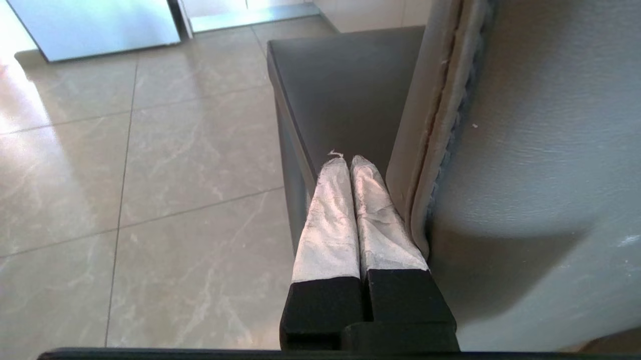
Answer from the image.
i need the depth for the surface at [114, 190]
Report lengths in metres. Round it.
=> 1.02 m, roughly.
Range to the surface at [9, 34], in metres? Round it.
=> Around 1.37 m.
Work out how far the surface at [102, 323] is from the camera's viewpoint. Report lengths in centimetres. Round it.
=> Roughly 74 cm from the viewpoint.
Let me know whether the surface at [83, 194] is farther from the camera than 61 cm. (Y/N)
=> Y.
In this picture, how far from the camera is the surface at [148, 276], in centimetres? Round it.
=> I'd say 82 cm.
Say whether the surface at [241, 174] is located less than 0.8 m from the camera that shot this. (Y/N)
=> N.
